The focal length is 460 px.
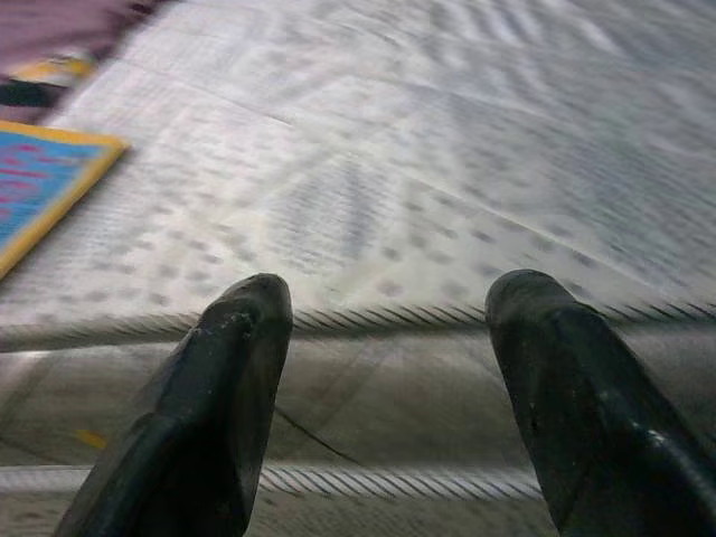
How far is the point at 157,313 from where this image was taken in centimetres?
20.2

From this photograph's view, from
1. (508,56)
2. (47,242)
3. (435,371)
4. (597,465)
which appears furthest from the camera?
(508,56)

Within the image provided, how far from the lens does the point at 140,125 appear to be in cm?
37.1

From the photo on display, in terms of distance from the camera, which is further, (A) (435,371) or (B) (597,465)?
(A) (435,371)

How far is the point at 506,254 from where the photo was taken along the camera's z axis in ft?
0.648

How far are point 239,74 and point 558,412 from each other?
1.435 ft

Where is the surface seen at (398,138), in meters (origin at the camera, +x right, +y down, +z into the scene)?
(0.024, -0.083, 0.288)

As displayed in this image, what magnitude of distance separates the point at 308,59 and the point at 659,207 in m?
0.335

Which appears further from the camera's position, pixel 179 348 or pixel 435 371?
pixel 435 371

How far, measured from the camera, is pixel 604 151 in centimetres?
24.4

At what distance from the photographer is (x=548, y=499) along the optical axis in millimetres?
75

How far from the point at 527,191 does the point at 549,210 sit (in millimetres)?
18

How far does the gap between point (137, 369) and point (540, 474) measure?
0.170m

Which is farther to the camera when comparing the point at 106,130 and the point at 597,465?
the point at 106,130

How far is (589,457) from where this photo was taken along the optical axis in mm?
62

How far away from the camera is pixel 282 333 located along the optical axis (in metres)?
0.103

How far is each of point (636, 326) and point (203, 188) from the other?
0.784 feet

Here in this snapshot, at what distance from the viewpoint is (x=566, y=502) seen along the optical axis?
69 mm

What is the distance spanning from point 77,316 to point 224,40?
422 millimetres

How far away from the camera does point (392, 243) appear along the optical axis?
0.704 ft

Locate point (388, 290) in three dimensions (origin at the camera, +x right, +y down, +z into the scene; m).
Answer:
(0.012, 0.009, 0.193)

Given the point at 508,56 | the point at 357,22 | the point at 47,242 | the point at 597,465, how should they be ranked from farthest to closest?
1. the point at 357,22
2. the point at 508,56
3. the point at 47,242
4. the point at 597,465

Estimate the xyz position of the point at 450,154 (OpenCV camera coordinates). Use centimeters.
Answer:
(5.2, -6.6, 26.4)
